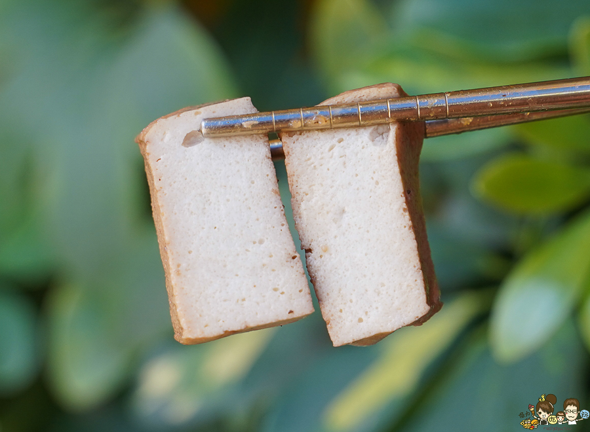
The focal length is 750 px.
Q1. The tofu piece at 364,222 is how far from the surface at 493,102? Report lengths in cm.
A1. About 3.1 centimeters.

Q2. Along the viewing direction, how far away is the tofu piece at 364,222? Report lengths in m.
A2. Maybe 0.138 meters.

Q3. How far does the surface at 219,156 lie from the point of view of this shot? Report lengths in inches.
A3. Close to 5.4 inches.

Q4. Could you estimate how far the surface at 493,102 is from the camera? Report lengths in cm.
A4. Maybe 13.3 centimeters.

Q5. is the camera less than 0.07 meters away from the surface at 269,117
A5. No

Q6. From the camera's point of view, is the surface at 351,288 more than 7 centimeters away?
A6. Yes

